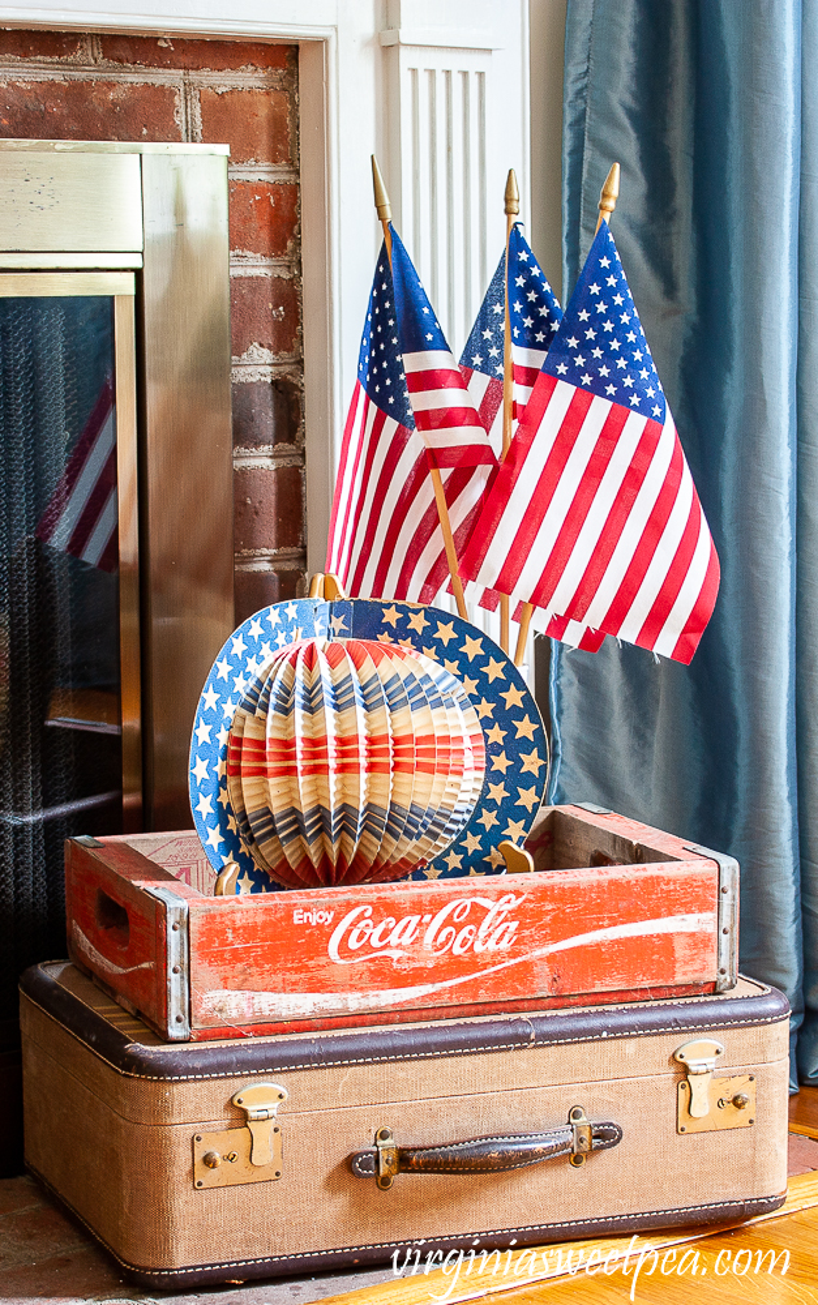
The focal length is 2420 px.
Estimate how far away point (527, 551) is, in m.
2.042
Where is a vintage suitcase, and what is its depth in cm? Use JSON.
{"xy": [398, 1129], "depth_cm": 176.6}
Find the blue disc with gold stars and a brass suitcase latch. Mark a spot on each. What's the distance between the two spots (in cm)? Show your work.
Blue disc with gold stars: at (373, 627), depth ~ 195.1 cm
Brass suitcase latch: at (243, 1142), depth ~ 173.0 cm
Gap in the image plane ~ 38.2 cm
Depth gap = 195.1 - 173.0 = 22.1 cm
Total distance = sqrt(gap in the image plane**2 + depth gap**2) = sqrt(38.2**2 + 22.1**2) = 44.1 cm
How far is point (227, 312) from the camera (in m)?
2.109
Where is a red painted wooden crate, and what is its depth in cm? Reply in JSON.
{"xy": [406, 932], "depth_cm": 177.7}
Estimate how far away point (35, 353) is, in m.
2.049
